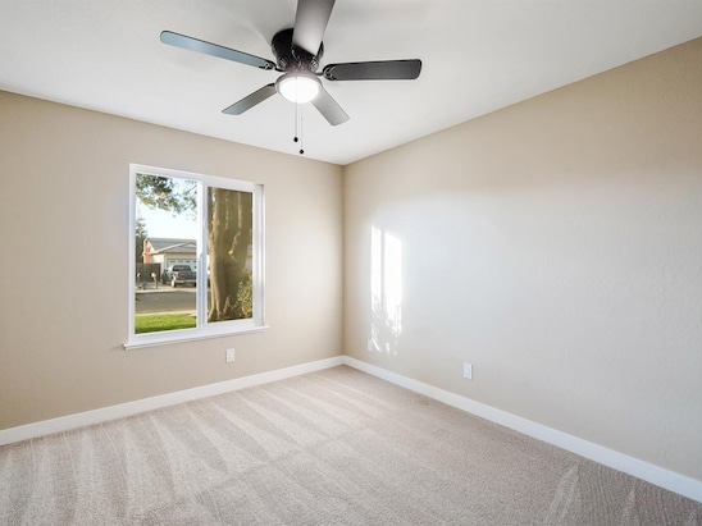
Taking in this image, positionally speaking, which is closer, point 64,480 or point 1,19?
point 1,19

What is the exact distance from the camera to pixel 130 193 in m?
2.97

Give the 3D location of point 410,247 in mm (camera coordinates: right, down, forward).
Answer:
(605, -158, 3538)

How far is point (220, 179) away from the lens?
3522mm

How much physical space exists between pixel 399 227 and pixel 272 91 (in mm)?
2017

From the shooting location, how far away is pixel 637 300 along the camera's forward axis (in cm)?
214

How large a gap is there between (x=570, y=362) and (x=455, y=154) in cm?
192

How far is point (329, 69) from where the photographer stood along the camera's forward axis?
70.0 inches

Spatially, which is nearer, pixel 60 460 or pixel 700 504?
pixel 700 504

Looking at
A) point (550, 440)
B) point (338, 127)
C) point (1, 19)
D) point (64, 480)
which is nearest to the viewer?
point (1, 19)

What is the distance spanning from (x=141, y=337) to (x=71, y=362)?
20.4 inches

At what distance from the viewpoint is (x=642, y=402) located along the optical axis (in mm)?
2103

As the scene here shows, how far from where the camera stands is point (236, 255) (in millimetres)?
3697

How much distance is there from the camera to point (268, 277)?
378 cm

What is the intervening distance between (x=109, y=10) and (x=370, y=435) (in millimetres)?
3027

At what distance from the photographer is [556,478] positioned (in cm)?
210

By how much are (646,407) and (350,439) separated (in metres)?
1.89

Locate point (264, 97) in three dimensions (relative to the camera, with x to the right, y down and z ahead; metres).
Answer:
(-0.53, -1.01, 2.10)

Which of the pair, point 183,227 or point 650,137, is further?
point 183,227

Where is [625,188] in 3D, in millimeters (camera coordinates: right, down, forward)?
(1724, -468, 2186)

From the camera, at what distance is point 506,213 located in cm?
278

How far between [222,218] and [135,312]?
3.94 feet

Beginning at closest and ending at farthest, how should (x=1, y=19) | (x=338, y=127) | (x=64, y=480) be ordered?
(x=1, y=19) < (x=64, y=480) < (x=338, y=127)
